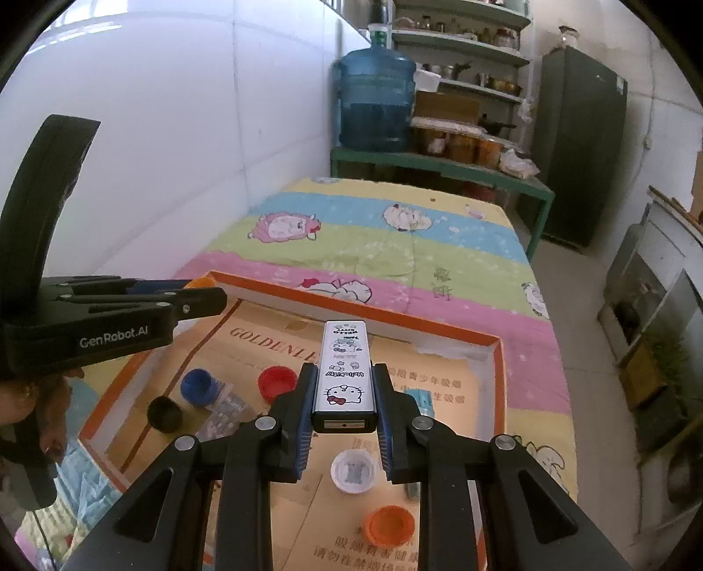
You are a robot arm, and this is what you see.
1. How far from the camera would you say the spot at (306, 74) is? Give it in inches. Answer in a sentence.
Along the camera's viewing axis, the spot at (306, 74) is 21 in out.
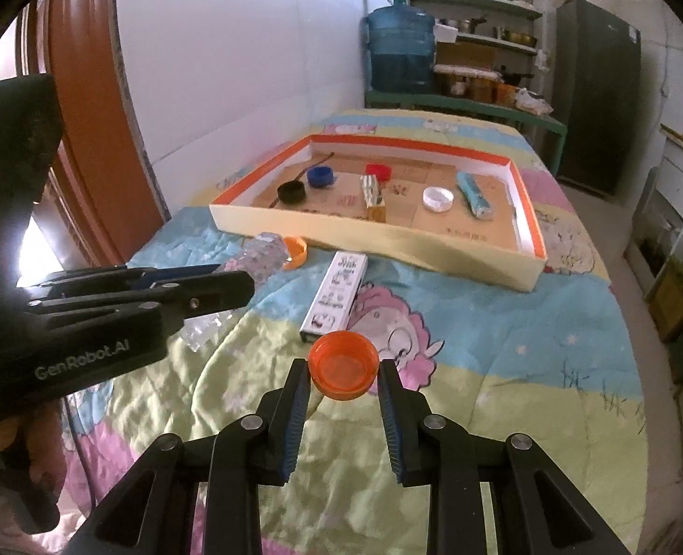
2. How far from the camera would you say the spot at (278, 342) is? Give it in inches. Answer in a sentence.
Along the camera's viewing axis, the spot at (278, 342) is 7 in out.
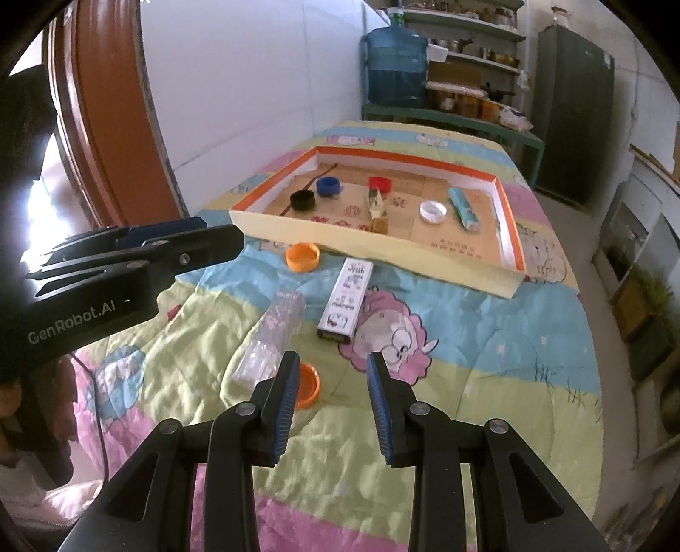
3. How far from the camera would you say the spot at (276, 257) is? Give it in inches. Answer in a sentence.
Along the camera's viewing axis, the spot at (276, 257) is 10 in out.
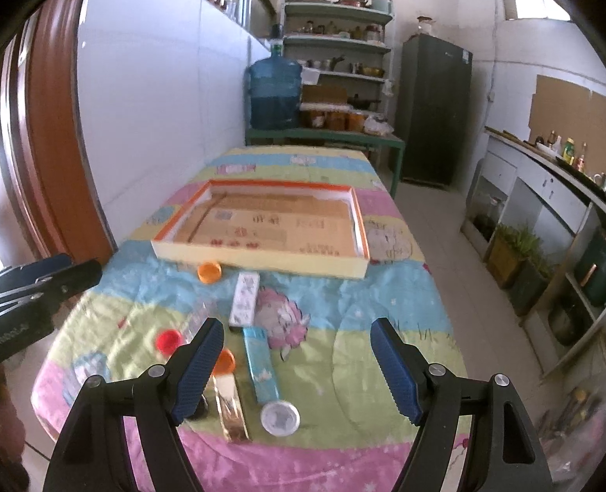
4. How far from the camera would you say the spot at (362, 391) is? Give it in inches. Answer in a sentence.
Along the camera's viewing axis, the spot at (362, 391) is 7 in out.
